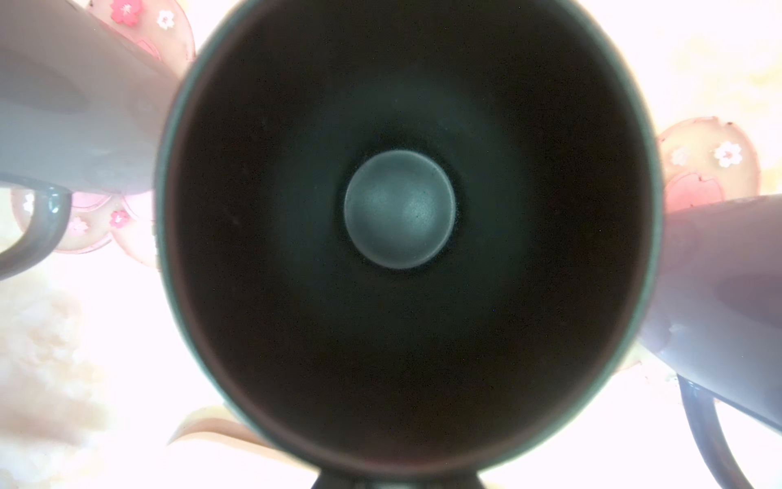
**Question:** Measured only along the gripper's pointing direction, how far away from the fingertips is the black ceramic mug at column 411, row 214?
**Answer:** 6 cm

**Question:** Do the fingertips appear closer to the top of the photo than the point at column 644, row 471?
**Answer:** yes

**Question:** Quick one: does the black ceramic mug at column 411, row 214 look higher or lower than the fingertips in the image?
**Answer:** higher

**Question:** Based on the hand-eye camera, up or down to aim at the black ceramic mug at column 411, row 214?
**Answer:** up

